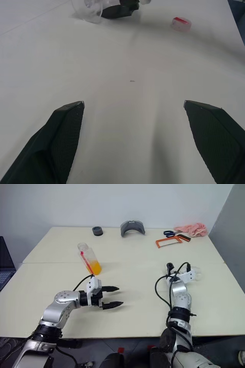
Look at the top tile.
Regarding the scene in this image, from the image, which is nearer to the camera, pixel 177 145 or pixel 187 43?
pixel 177 145

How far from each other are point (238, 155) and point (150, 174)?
8.2 cm

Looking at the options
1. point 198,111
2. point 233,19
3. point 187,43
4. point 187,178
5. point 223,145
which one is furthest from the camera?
point 233,19

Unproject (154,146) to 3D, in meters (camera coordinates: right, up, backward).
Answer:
(0.030, -0.051, -0.141)

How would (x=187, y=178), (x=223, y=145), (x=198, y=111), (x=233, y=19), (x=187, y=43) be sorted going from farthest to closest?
(x=233, y=19), (x=187, y=43), (x=187, y=178), (x=198, y=111), (x=223, y=145)

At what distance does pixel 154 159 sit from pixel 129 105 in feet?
0.200

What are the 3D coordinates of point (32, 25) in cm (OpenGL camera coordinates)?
(-16.4, 12.2, -27.4)

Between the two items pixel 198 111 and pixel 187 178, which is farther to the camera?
pixel 187 178

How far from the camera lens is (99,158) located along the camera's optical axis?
123 millimetres

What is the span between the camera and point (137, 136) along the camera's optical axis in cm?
14.6

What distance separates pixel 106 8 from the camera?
0.996 ft

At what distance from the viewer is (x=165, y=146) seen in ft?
0.466

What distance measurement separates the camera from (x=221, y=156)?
0.217ft

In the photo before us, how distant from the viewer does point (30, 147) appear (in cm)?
5.9

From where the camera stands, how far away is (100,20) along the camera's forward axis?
0.307m

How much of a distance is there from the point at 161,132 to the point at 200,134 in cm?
7.1

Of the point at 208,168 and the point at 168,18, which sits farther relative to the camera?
the point at 168,18

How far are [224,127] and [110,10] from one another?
11.91 inches

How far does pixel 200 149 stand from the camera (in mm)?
82

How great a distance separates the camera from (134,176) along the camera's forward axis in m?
0.121

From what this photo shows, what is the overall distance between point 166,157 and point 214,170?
2.70 inches

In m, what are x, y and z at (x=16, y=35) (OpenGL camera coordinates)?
(-0.174, 0.093, -0.246)
